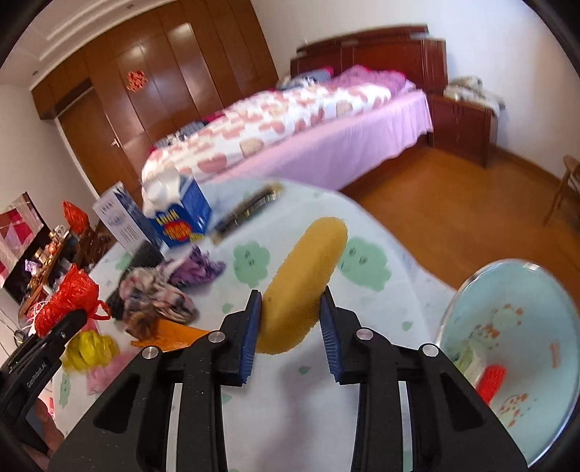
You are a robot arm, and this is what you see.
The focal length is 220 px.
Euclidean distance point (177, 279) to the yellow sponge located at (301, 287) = 18 centimeters
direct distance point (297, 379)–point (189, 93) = 346 centimeters
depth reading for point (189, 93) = 247 centimeters
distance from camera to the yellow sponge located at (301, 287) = 10 centimeters
